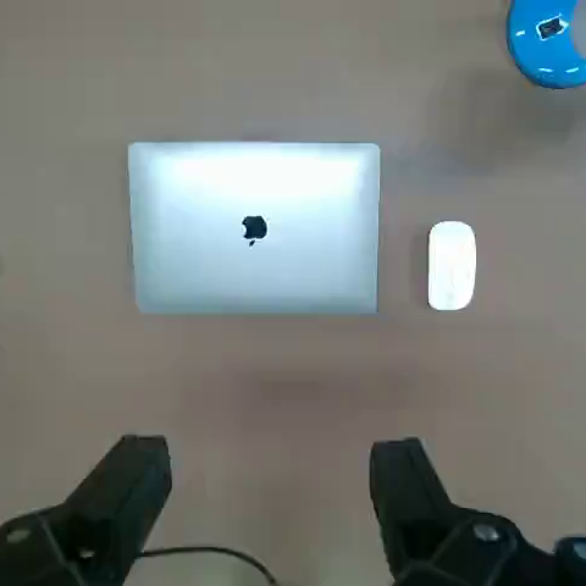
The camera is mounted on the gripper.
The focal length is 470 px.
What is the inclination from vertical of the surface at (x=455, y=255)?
86°.
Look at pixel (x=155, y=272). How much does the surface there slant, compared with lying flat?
3°.
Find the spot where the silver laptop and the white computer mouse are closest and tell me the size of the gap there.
62 mm.
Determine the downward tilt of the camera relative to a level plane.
81°.
